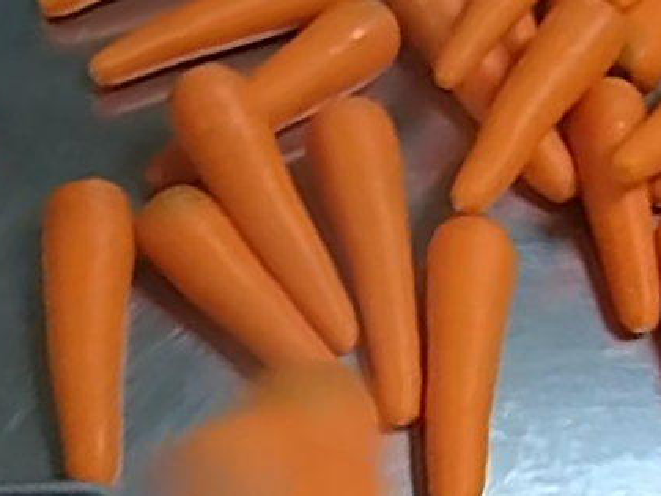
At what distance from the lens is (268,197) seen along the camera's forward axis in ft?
2.038

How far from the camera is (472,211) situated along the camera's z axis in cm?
63.9

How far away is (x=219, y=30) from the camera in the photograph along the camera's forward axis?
702 millimetres

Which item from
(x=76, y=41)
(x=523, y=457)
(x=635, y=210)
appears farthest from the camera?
(x=76, y=41)

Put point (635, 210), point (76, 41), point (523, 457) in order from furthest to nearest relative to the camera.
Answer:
1. point (76, 41)
2. point (635, 210)
3. point (523, 457)

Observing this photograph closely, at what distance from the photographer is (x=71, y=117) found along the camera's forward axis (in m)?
0.694

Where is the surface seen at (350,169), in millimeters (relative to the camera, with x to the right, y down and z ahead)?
(11, -43, 650)

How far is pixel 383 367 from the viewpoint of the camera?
0.614m

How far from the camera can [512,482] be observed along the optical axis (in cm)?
60.0

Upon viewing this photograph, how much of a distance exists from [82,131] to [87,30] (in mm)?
80

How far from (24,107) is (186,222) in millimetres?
155

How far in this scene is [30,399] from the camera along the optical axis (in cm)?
59.8

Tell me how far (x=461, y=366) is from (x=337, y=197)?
119 mm

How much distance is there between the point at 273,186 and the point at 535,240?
0.166m

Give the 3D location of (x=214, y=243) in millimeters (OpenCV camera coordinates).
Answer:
(-58, -2, 594)

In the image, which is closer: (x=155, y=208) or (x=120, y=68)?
(x=155, y=208)

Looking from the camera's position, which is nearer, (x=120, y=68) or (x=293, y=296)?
(x=293, y=296)

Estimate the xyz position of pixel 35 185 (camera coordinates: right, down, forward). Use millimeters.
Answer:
(-164, -35, 656)

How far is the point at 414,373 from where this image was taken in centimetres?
60.7

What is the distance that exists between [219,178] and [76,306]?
0.101 m

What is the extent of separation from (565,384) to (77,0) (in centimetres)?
37.2

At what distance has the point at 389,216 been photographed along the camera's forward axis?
0.638 meters
